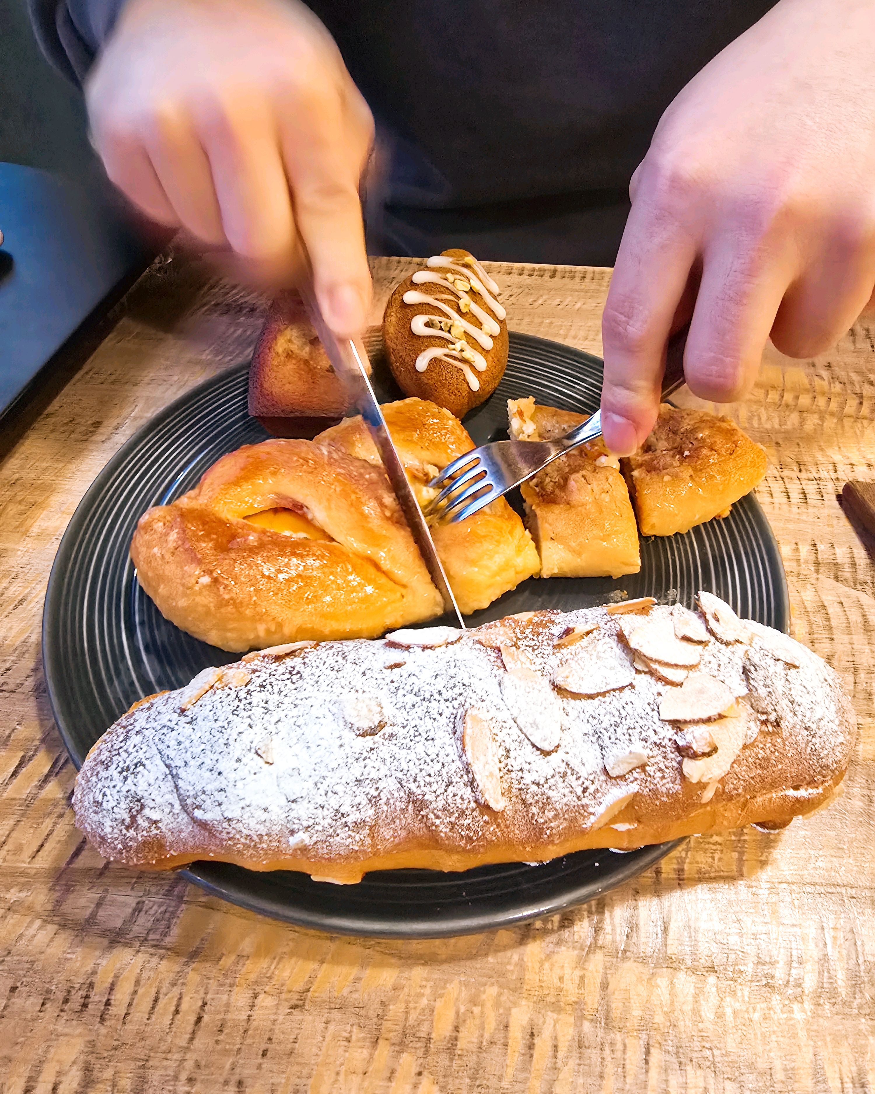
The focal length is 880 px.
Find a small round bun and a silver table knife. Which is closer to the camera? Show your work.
Small round bun: pixel (446, 334), depth ≈ 35.5 cm
Silver table knife: pixel (381, 438), depth ≈ 30.0 cm
Comparison: 30.0 < 35.5
Answer: silver table knife
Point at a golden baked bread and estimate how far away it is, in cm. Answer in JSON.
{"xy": [472, 747], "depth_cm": 23.2}
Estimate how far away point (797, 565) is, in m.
0.324
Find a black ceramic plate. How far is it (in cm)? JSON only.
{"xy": [163, 656], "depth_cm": 28.9}
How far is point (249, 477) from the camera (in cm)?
30.3
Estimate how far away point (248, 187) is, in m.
0.246
